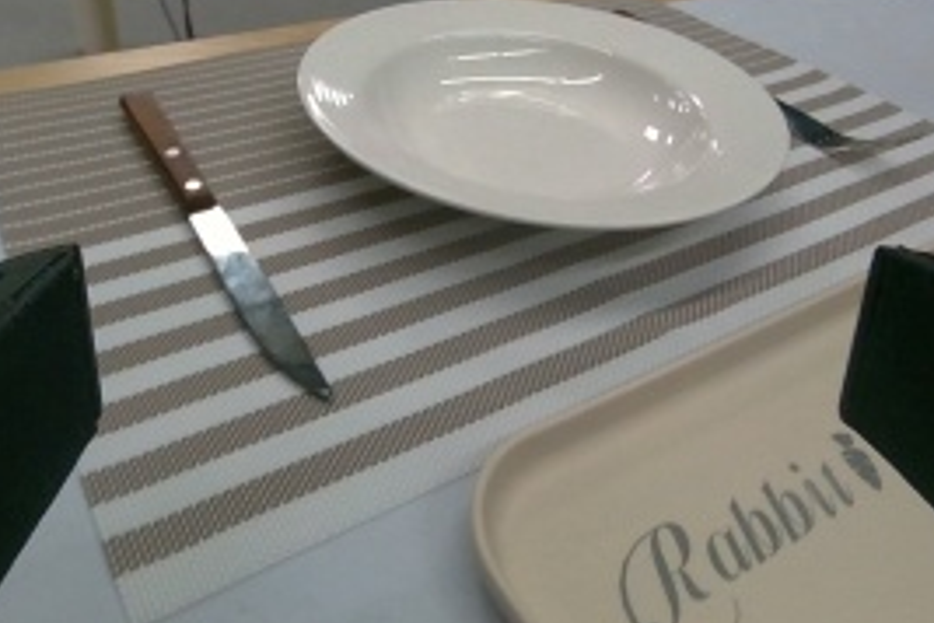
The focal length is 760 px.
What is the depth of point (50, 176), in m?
0.32
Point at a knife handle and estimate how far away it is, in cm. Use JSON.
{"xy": [138, 103], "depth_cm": 35.5}
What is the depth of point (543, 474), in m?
0.21
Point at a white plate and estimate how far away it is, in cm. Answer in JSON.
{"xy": [540, 110], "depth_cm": 38.1}
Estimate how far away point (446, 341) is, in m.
0.26
